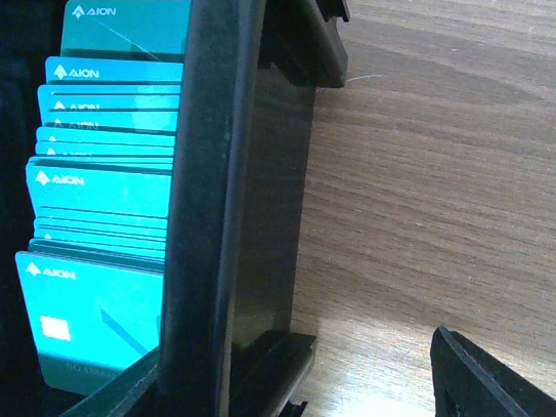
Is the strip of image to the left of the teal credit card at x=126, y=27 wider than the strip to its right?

No.

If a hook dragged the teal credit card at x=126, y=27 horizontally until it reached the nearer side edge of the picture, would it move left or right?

Left.

